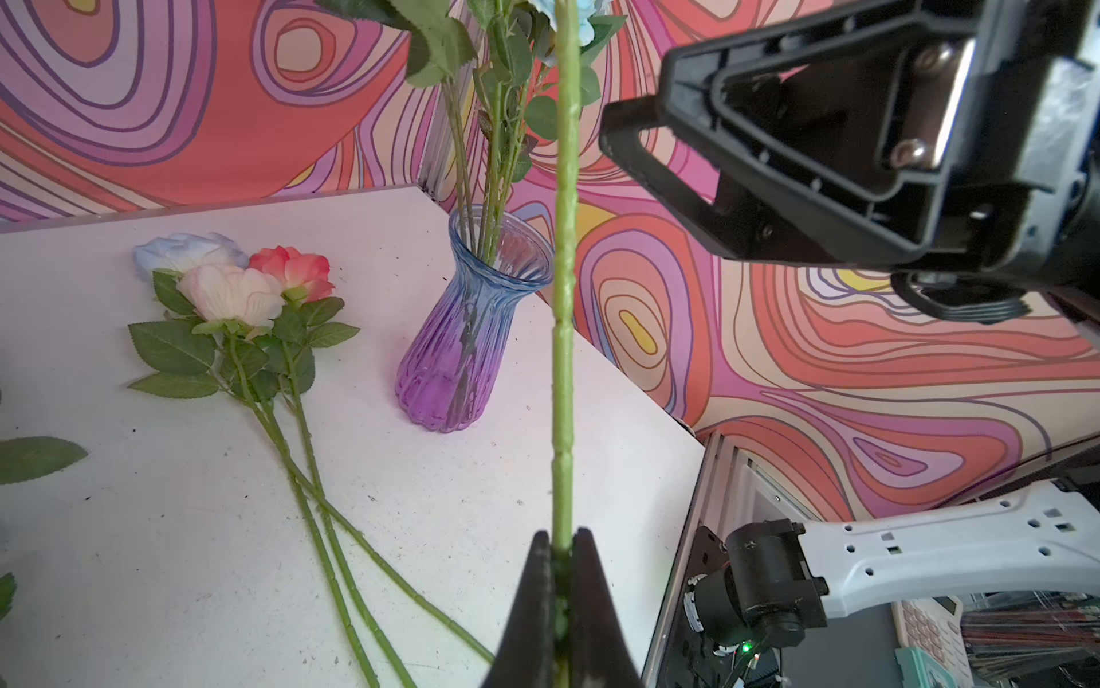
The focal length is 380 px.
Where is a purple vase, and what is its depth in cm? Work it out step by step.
Pixel: (448, 368)
Opposite edges: (438, 431), (512, 215)
Span in the image = √((512 - 438)² + (431 - 215)²) = 228 px
True span ≈ 22.5 cm
Depth = focal length · true span / span in the image = 380 · 22.5 / 228 = 37.5 cm
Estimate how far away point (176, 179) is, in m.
0.475
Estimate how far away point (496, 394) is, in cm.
50.9
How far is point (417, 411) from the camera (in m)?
0.410
